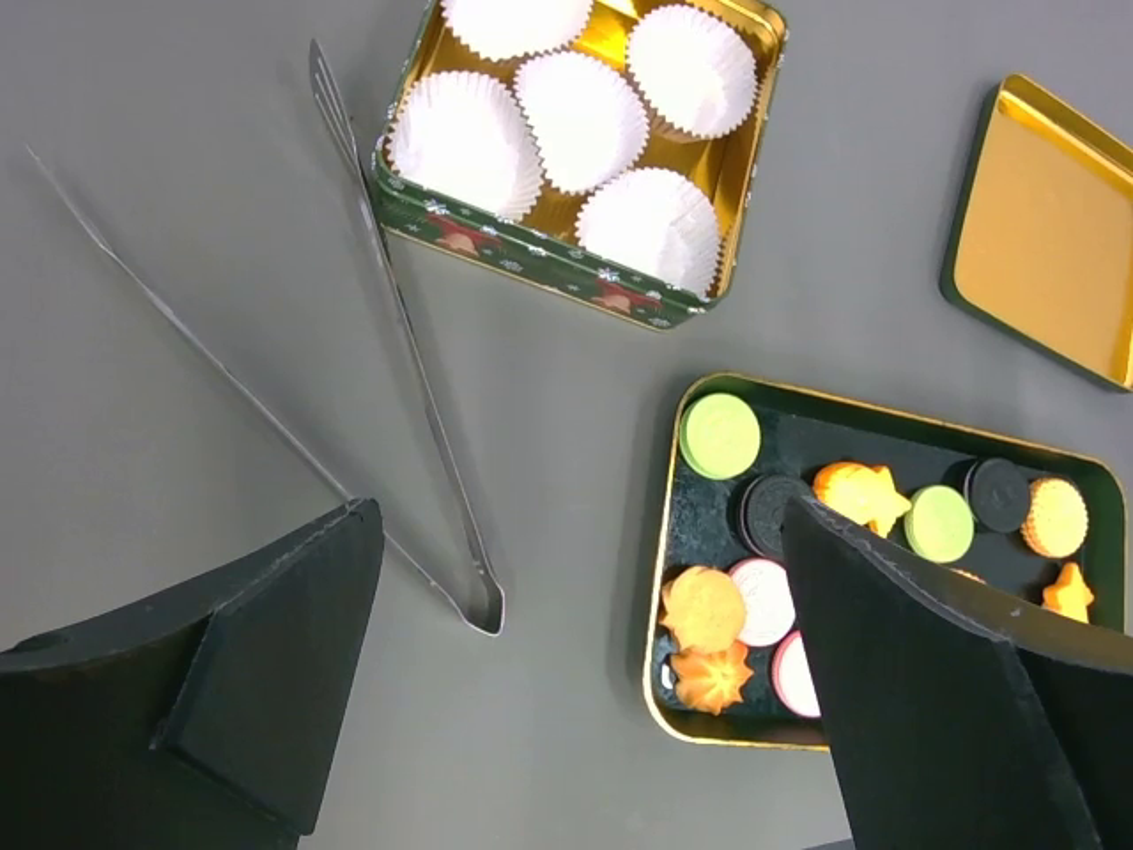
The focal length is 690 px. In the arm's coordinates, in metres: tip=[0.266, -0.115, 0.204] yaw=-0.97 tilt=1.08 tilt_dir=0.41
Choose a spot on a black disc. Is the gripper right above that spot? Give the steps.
Black disc: pixel (997, 491)
Where the gripper would land: (455, 535)
Offset right in the image ≈ 0.319 m
Offset up in the image ≈ 0.026 m
Image right, in the arm's axes = (cos(yaw), sin(yaw)) = (cos(-0.97), sin(-0.97)) = (0.565, -0.825)
Image up, in the arm's axes = (-sin(yaw), cos(yaw)) = (0.825, 0.565)
Move = offset right × image right + offset up × image up = 0.319 × (0.565, -0.825) + 0.026 × (0.825, 0.565) = (0.202, -0.248) m
New position = tip + move = (0.266, -0.115) + (0.202, -0.248) = (0.468, -0.363) m
Distance to move = √(0.202² + (-0.248)²) = 0.320 m
Lined up (within 0.02 m)? 0.320 ≥ 0.02, so no
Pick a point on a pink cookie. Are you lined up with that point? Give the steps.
Pink cookie: pixel (762, 579)
Where the gripper would land: (455, 535)
Offset right in the image ≈ 0.158 m
Offset up in the image ≈ -0.023 m
Image right, in the arm's axes = (cos(yaw), sin(yaw)) = (cos(-0.97), sin(-0.97)) = (0.565, -0.825)
Image up, in the arm's axes = (-sin(yaw), cos(yaw)) = (0.825, 0.565)
Move = offset right × image right + offset up × image up = 0.158 × (0.565, -0.825) + (-0.023) × (0.825, 0.565) = (0.070, -0.143) m
New position = tip + move = (0.266, -0.115) + (0.070, -0.143) = (0.336, -0.258) m
Distance to move = √(0.070² + (-0.143)²) = 0.159 m
Lined up (within 0.02 m)? 0.159 ≥ 0.02, so no
